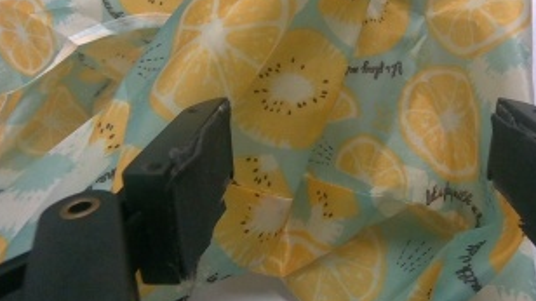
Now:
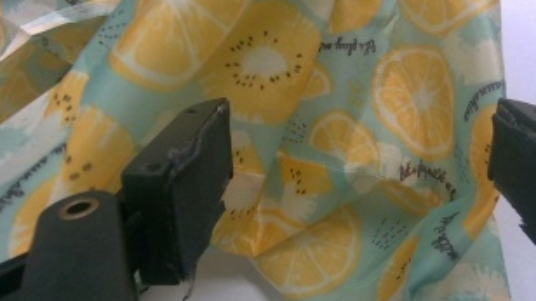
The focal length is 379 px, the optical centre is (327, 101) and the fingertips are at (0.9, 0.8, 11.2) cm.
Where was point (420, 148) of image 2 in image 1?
[446, 171]
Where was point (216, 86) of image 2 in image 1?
[244, 111]
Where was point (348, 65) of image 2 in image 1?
[375, 88]
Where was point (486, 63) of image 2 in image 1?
[514, 90]
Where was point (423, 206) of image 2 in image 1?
[449, 228]
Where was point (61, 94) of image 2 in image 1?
[105, 123]
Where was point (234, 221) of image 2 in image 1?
[262, 244]
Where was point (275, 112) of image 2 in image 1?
[302, 136]
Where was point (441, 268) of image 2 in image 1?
[463, 297]
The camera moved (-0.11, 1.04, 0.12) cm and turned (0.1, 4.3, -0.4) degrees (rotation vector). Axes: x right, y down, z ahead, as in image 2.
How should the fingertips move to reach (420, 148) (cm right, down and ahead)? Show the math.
In image 1: (446, 171)
Lens distortion: small
Corrected for the turn = (446, 171) rotated by (-0.1, -4.3, 0.4) degrees = (415, 171)
Parallax in y = 171 - 148 = 23 px
Pixels from centre = 171 - 101 = 70 px
Depth = (focal length * move down - pixels from centre * move ahead) / parallax = (379 * 1.04 - 70 * 0.12) / 23 = (394.16 - 8.4) / 23 = 385.76 / 23 = 16.8 cm
Right of the camera = (x - centre x) * depth / focal length = (420 - 327) * 16.8 / 379 = 4.1 cm
Down from the camera = (y - centre y) * depth / focal length = (148 - 101) * 16.8 / 379 = 2.1 cm
Offset = (right, down, depth) - fingertips = (4.1, 2.1, 16.8) - (0.9, 0.8, 11.2) = (3.2, 1.3, 5.6) cm
Would closing now pinch that exact spot? no
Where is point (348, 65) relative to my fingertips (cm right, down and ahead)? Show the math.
In image 1: (375, 88)
Lens distortion: small
Corrected for the turn = (375, 88) rotated by (-0.1, -4.3, 0.4) degrees = (346, 89)
Parallax in y = 89 - 65 = 24 px
Pixels from centre = 89 - 101 = -12 px
Depth = (focal length * move down - pixels from centre * move ahead) / parallax = (379 * 1.04 - (-12) * 0.12) / 24 = (394.16 - (-1.44)) / 24 = 395.6 / 24 = 16.5 cm
Right of the camera = (x - centre x) * depth / focal length = (348 - 327) * 16.5 / 379 = 0.9 cm
Down from the camera = (y - centre y) * depth / focal length = (65 - 101) * 16.5 / 379 = -1.6 cm
Offset = (right, down, depth) - fingertips = (0.9, -1.6, 16.5) - (0.9, 0.8, 11.2) = (0.0, -2.4, 5.3) cm
Would closing now pinch that exact spot? no
